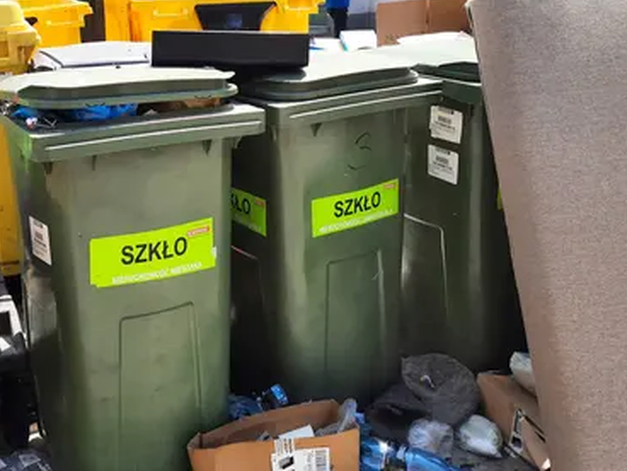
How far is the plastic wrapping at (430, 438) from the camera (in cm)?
243.8
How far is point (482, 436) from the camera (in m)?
2.463
